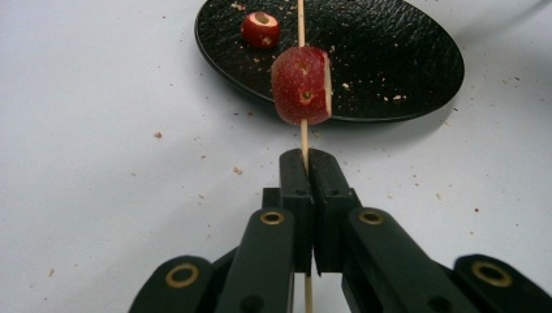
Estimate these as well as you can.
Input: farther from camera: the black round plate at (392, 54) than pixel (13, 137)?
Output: Yes
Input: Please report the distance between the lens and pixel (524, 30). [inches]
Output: 12.1 in
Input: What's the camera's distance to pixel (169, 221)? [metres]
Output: 0.138 m
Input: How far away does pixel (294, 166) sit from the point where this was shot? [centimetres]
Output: 9.4 cm
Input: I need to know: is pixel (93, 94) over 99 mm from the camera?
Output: Yes
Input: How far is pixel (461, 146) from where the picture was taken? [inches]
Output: 7.4 in
